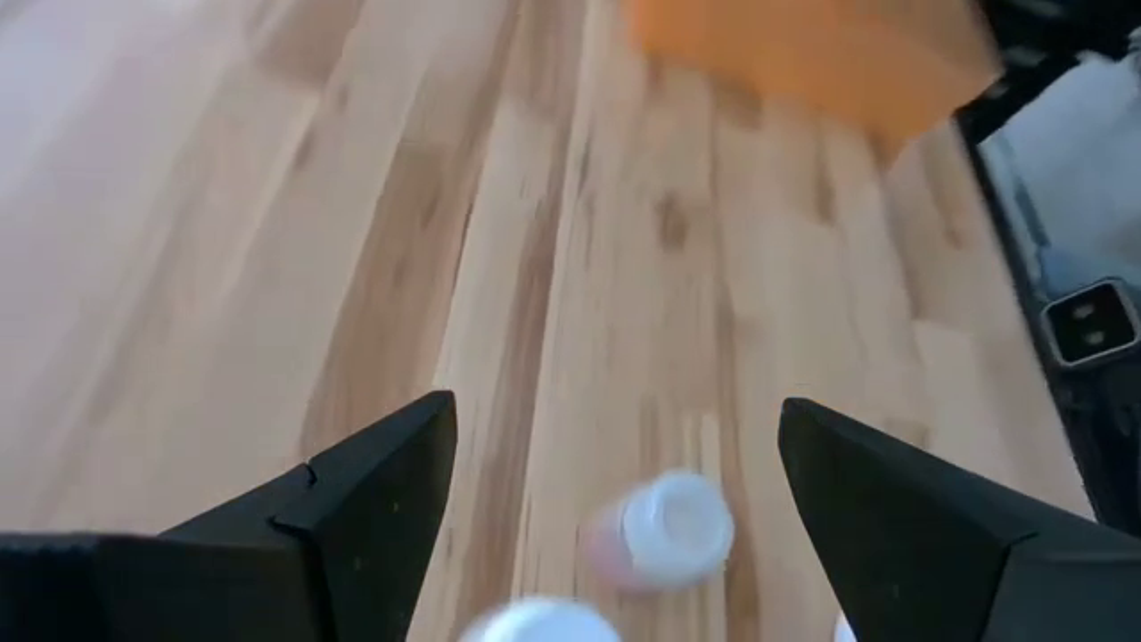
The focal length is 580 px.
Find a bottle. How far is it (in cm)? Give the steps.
Pixel: (660, 537)
Opposite edges: (636, 490), (684, 585)
Apparent size = √((684 - 636)² + (585 - 490)²) = 106 px
Physical size ≈ 3.3 cm
Depth = focal length · physical size / apparent size = 580 · 3.3 / 106 = 18.1 cm
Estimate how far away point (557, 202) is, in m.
0.306
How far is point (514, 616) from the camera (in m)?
0.163
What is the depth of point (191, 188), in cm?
25.0
